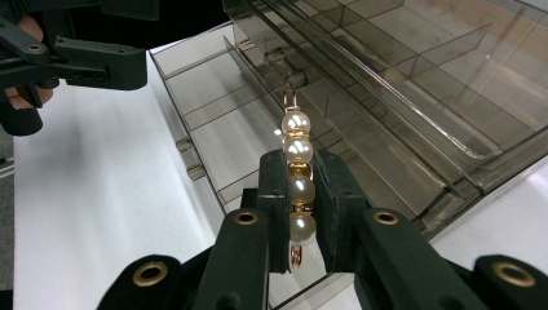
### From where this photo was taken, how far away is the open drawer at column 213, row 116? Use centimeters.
27.0 centimeters

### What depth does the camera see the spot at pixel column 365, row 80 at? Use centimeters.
13.0 centimeters

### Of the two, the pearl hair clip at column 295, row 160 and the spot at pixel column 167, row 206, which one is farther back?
The spot at pixel column 167, row 206

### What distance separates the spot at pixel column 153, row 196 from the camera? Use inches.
8.7 inches

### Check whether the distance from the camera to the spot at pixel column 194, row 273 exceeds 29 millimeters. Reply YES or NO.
YES

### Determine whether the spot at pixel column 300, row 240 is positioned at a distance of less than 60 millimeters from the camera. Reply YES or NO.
NO

